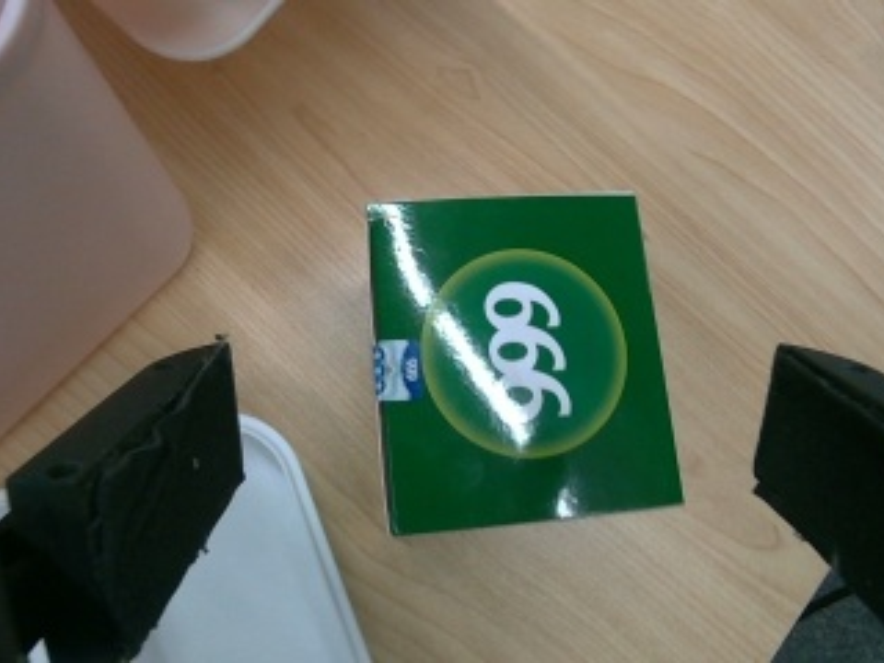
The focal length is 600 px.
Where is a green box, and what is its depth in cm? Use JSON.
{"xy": [523, 393], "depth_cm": 15.1}
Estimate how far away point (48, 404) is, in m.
0.211
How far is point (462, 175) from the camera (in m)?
0.244
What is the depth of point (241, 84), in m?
0.241
